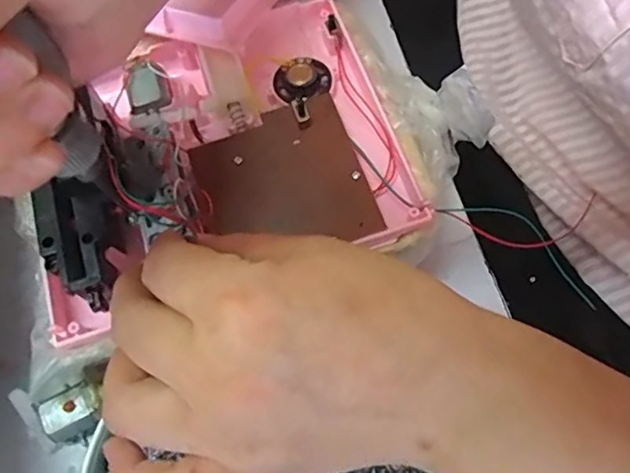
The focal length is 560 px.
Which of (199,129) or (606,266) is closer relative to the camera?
(199,129)

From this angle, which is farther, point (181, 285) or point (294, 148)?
point (294, 148)

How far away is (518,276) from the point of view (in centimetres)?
33.3

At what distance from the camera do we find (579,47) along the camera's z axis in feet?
0.81

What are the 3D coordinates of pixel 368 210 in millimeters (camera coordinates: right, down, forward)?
(23, -11, 242)

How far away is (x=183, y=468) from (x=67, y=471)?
0.09 m

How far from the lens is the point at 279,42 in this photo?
0.946 ft

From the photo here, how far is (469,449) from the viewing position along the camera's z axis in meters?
0.17

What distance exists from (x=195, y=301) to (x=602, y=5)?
0.20 metres

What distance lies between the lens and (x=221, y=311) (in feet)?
0.52

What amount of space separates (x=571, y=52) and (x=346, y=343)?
0.18 meters

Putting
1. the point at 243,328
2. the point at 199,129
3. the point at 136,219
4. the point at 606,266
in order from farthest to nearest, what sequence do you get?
the point at 606,266, the point at 199,129, the point at 136,219, the point at 243,328

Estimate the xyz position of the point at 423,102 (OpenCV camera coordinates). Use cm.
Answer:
(5.3, -6.5, 27.1)

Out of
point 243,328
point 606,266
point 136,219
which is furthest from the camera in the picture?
point 606,266

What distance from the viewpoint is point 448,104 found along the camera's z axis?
0.27m

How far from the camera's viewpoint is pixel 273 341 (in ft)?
0.52

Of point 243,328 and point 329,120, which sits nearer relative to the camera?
point 243,328

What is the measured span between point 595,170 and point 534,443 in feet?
0.64

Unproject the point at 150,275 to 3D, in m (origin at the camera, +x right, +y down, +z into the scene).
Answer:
(-0.054, 0.013, 0.183)

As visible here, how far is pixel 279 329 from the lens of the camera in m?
0.16

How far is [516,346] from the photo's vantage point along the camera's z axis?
175mm

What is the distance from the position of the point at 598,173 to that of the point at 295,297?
0.735 feet

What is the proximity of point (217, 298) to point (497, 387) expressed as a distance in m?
0.09
